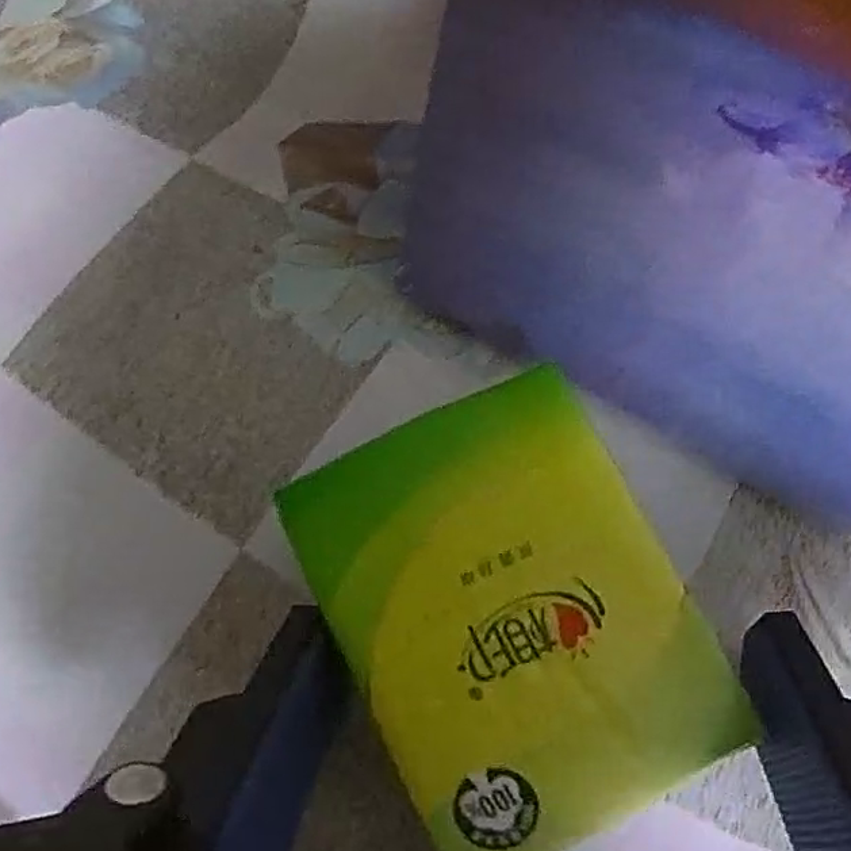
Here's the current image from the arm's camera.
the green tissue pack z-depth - 0.10 m
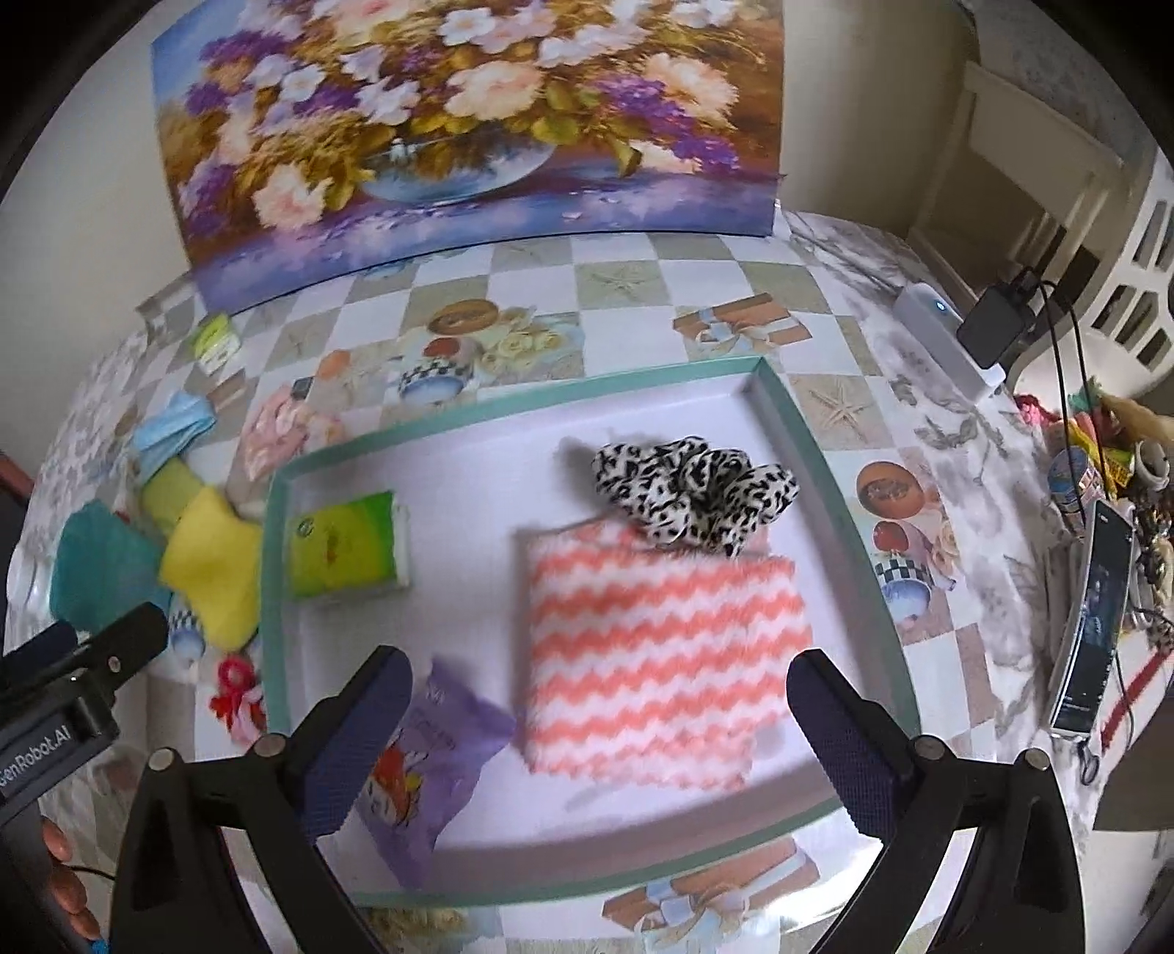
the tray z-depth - 0.24 m
